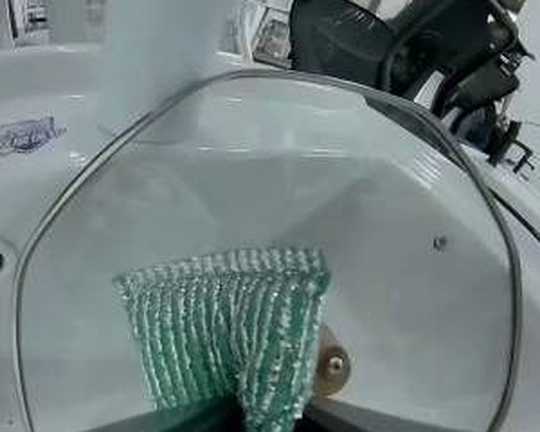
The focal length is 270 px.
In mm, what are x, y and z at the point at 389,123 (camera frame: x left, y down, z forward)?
(-135, -108, 299)

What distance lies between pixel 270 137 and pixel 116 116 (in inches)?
3.68

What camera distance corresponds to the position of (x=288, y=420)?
0.235 feet

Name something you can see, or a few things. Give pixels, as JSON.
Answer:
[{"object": "green mesh scrubbing cloth", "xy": [222, 321]}]

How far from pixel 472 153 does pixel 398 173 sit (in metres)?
0.719

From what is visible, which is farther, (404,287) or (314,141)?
(404,287)

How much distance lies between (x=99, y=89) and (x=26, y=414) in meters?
0.196

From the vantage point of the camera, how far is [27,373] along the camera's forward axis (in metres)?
0.110

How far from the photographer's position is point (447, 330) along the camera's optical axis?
200 millimetres

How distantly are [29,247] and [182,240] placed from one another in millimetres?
80

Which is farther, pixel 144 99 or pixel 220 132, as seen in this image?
pixel 220 132

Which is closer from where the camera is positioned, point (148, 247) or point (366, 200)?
point (148, 247)

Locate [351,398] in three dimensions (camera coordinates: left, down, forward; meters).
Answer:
(-0.076, 0.161, 0.204)

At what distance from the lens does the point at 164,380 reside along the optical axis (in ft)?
0.292

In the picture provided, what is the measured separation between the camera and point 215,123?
0.161 meters

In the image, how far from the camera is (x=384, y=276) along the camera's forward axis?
240 millimetres

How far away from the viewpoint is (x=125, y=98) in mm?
112

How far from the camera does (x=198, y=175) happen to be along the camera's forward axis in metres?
0.141
